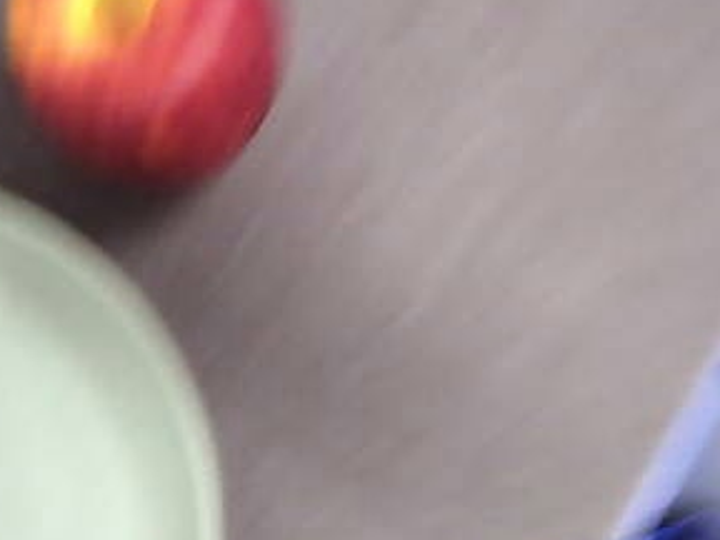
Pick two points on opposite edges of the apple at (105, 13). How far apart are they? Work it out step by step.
Real span ≈ 6.5 cm
Endpoints: (8, 13), (278, 13)
Apparent span = 278 - 8 = 270 px
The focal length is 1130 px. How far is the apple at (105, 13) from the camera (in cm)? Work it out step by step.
Distance from the camera = focal length · real span / apparent span = 1130 · 6.5 / 270 = 27.2 cm
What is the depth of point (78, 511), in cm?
31.0
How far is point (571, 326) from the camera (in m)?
0.310
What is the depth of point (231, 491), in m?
0.313
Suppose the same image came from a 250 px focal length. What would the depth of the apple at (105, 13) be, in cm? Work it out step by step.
Distance from the camera = focal length · real span / apparent span = 250 · 6.5 / 270 = 6.0 cm
